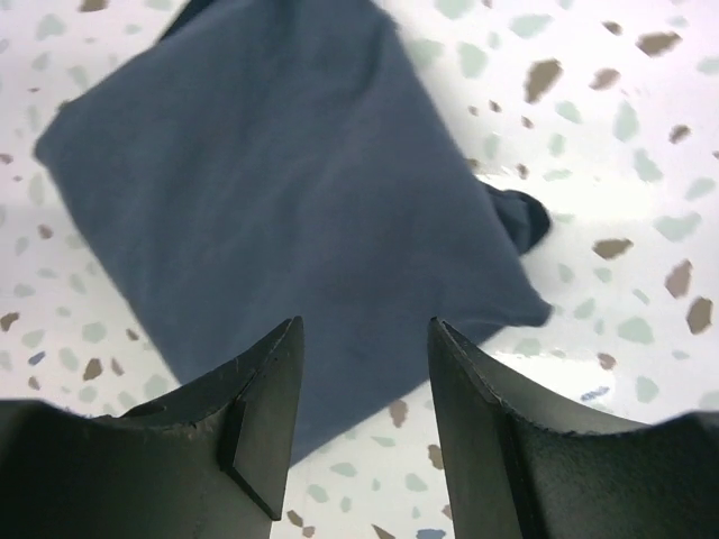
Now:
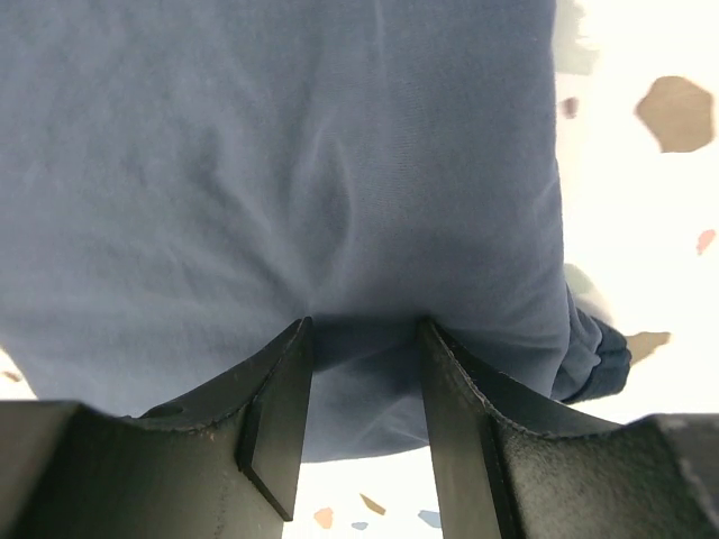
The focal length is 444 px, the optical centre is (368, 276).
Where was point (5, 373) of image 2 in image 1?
hidden
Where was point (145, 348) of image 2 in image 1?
hidden
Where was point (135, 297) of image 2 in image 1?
hidden
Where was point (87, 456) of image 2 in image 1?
on the gripper
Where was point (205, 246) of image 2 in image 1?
hidden
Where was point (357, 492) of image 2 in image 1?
[373, 525]
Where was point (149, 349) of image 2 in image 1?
hidden
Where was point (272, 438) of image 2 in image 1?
on the gripper
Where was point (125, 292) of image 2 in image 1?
hidden
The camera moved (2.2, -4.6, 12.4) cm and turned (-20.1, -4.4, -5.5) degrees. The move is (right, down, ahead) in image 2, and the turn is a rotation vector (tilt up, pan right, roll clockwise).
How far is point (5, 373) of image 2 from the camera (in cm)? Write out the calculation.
Same point in image 1: hidden, so can't triangulate
Estimated depth ≈ 24.2 cm
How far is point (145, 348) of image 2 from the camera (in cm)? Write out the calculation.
Same point in image 1: hidden, so can't triangulate
Estimated depth ≈ 17.2 cm
